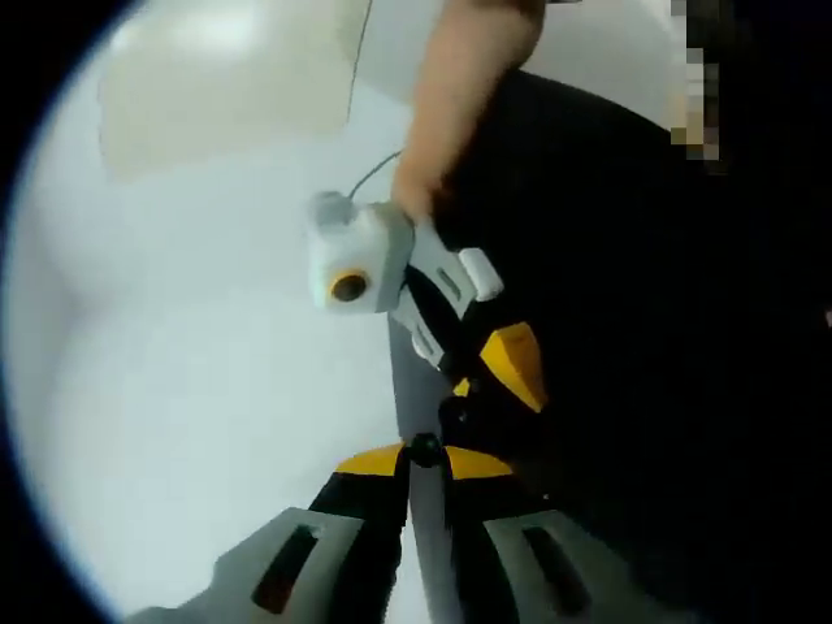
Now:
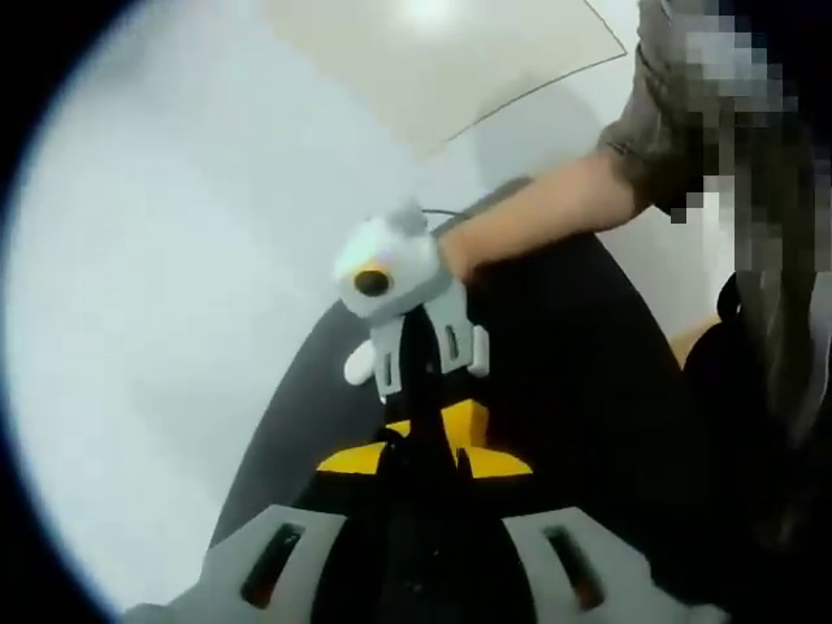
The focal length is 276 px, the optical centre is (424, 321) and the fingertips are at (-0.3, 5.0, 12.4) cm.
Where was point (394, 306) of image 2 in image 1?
[388, 285]
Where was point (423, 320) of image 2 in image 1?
[419, 277]
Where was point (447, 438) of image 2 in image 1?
[499, 379]
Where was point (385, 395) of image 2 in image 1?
[437, 365]
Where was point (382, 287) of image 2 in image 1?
[362, 283]
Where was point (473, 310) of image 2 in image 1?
[445, 236]
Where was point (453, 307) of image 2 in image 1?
[430, 249]
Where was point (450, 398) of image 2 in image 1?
[482, 338]
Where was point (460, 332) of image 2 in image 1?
[450, 268]
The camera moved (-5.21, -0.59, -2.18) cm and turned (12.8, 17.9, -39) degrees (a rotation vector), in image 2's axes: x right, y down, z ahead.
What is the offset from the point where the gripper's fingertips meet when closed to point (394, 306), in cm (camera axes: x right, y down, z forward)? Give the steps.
Match in image 1: (388, 285)
Lens distortion: small
With the camera's turn undone = (388, 285) rotated by (-12.8, -17.9, 39) degrees = (314, 297)
Disparity in x = 314 - 394 = -80 px
Pixels from centre = 314 - 424 = -110 px
Depth = (focal length × move right - pixels from centre × move ahead) / disparity = (276 × (-5.21) - (-110) × (-2.18)) / (-80) = (-1437.96 - 239.8) / (-80) = -1677.76 / (-80) = 21.0 cm
Right of the camera = (x - centre x) × depth / focal length = (394 - 424) × 21.0 / 276 = -2.3 cm
Down from the camera = (y - centre y) × depth / focal length = (306 - 321) × 21.0 / 276 = -1.1 cm
From the fingertips = (right, down, depth) - fingertips = (-2.3, -1.1, 21.0) - (-0.3, 5.0, 12.4) = (-2.0, -6.1, 8.6) cm
If I closed now, would that point be between the fingertips? no
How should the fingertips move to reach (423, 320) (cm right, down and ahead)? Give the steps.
Match in image 1: (419, 277)
Lens distortion: small
With the camera's turn undone = (419, 277) rotated by (-12.8, -17.9, 39) degrees = (346, 312)
Disparity in x = 346 - 423 = -77 px
Pixels from centre = 346 - 424 = -78 px
Depth = (focal length × move right - pixels from centre × move ahead) / disparity = (276 × (-5.21) - (-78) × (-2.18)) / (-77) = (-1437.96 - 170.04) / (-77) = -1608 / (-77) = 20.9 cm
Right of the camera = (x - centre x) × depth / focal length = (423 - 424) × 20.9 / 276 = -0.1 cm
Down from the camera = (y - centre y) × depth / focal length = (320 - 321) × 20.9 / 276 = -0.1 cm
From the fingertips = (right, down, depth) - fingertips = (-0.1, -0.1, 20.9) - (-0.3, 5.0, 12.4) = (0.2, -5.1, 8.5) cm
If I closed now, would that point be between the fingertips? no
